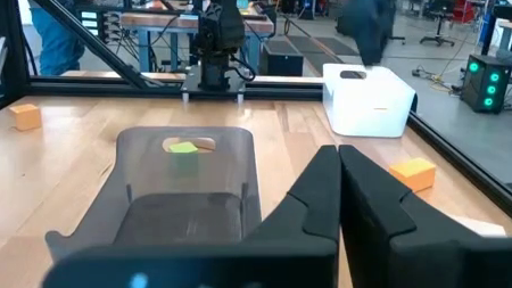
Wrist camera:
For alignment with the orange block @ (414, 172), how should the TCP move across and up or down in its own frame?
131 mm to the right, then 195 mm down
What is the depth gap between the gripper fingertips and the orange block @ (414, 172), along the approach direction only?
318 mm
